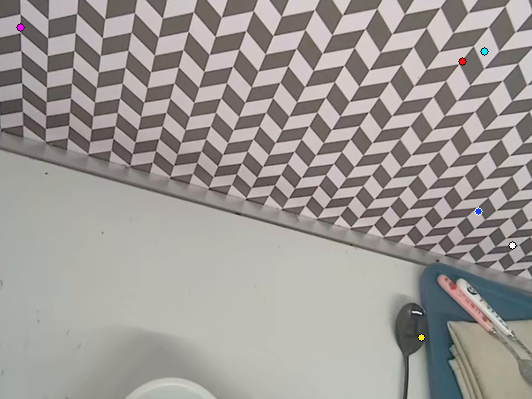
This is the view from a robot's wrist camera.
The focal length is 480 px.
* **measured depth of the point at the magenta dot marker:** 16.2 in
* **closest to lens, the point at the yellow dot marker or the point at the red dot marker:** The point at the red dot marker
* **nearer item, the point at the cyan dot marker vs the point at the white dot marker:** The point at the cyan dot marker
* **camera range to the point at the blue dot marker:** 24.7 in
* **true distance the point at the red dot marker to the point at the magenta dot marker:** 16.4 in
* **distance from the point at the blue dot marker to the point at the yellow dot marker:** 6.6 in
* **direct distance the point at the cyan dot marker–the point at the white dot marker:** 12.5 in
